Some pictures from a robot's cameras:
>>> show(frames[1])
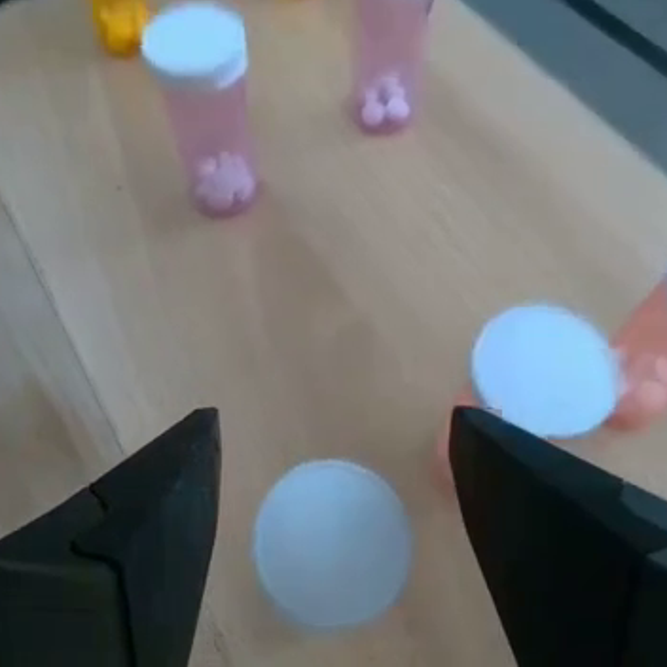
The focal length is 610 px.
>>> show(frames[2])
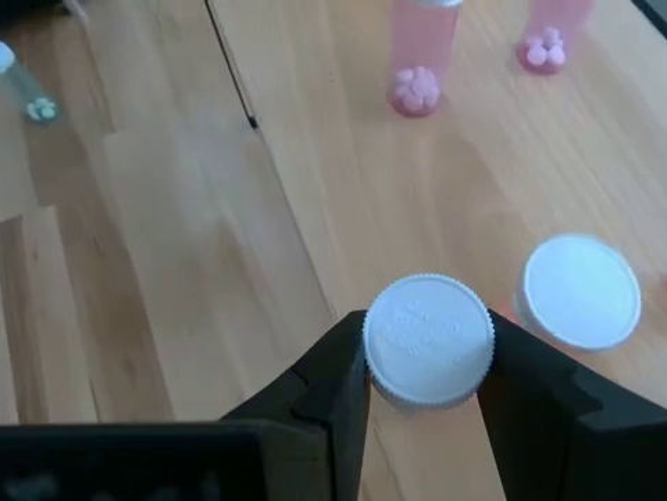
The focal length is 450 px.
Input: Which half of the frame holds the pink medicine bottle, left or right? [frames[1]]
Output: left
